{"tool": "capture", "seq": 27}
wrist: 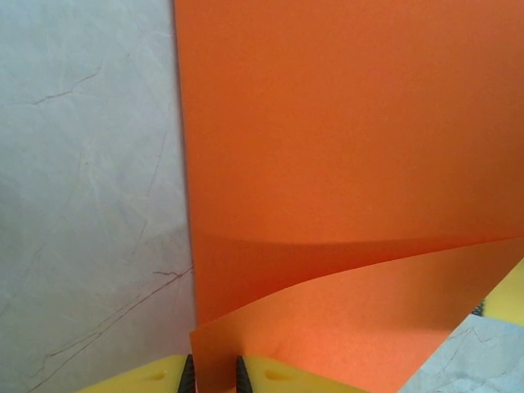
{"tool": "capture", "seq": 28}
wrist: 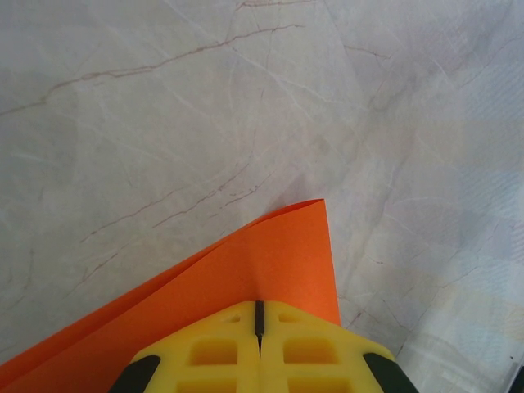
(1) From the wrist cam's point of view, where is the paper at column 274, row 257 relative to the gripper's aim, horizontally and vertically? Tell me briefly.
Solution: 0.4 centimetres right and 1.5 centimetres up.
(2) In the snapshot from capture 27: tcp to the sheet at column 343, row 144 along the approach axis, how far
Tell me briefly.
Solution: Roughly 6.5 centimetres.
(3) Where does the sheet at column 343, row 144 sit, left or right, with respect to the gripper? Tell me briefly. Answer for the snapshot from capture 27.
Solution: Right.
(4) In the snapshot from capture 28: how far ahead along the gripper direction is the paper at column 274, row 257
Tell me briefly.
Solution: 0.9 centimetres.
